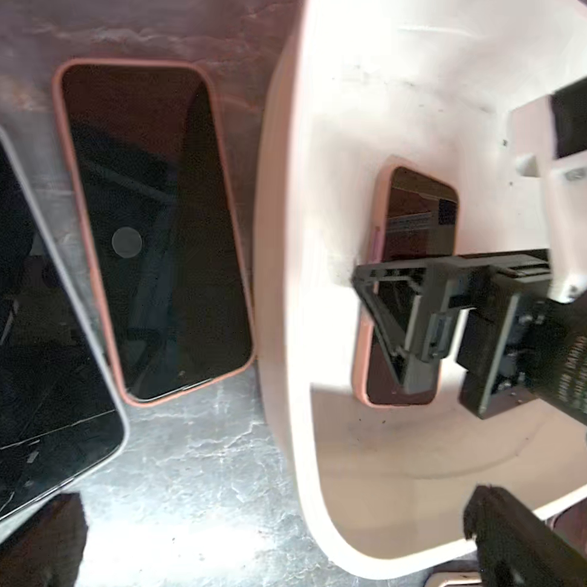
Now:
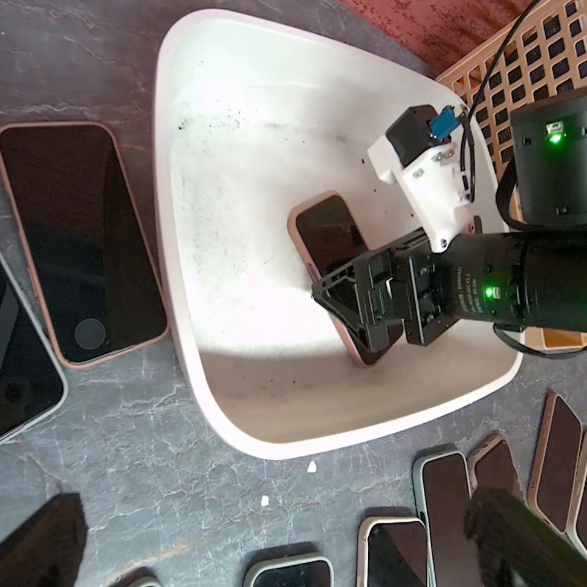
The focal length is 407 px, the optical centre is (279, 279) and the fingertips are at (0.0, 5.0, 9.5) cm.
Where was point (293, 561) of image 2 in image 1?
out of view
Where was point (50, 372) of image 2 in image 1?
[109, 415]
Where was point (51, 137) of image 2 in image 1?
[130, 79]
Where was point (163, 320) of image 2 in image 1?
[246, 342]
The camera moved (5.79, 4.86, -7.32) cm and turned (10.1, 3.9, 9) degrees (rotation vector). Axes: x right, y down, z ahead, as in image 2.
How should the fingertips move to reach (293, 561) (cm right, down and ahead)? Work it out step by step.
Same point in image 1: out of view, so can't triangulate
Depth by eye ≈ 29.6 cm
Right of the camera ≈ 1.0 cm
Down from the camera ≈ 19.3 cm
Offset = (right, down, depth) − fingertips = (1.0, 19.3, 29.6) − (0.0, 5.0, 9.5) = (1.0, 14.3, 20.1) cm
Would the fingertips close on that exact spot? no
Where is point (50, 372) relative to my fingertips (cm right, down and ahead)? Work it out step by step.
Same point in image 1: (109, 415)
Lens distortion: small
With the camera's turn undone = (109, 415) rotated by (-10.1, -3.9, -9) degrees = (91, 538)
Disparity in y = 538 − 372 = 166 px
Pixels from centre = 538 − 279 = 259 px
Depth = (focal length × move down − pixels from centre × move ahead) ÷ disparity = (407 × 4.86 − 259 × (-7.32)) ÷ 166 = (1978.02 − (-1895.88)) ÷ 166 = 3873.9 ÷ 166 = 23.3 cm
Right of the camera ≈ -13.1 cm
Down from the camera ≈ 5.0 cm
Offset = (right, down, depth) − fingertips = (-13.1, 5.0, 23.3) − (0.0, 5.0, 9.5) = (-13.1, 0.0, 13.8) cm
Would the fingertips close on that exact spot? no
